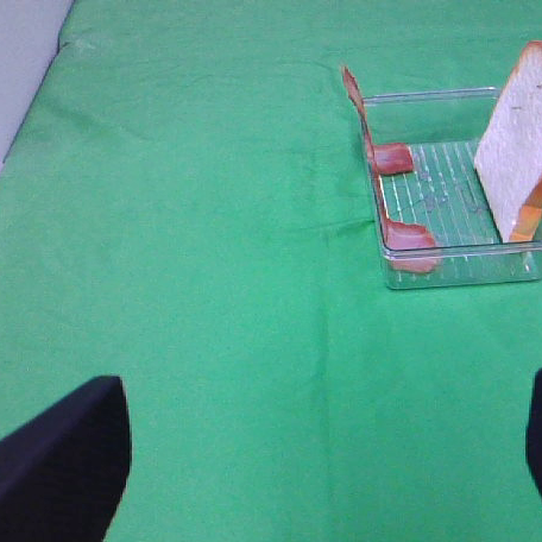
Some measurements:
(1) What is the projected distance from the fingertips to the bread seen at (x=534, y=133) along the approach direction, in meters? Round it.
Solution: The bread seen at (x=534, y=133): 0.32 meters.
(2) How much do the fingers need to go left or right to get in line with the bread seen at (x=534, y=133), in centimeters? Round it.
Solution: 15 centimeters right or so.
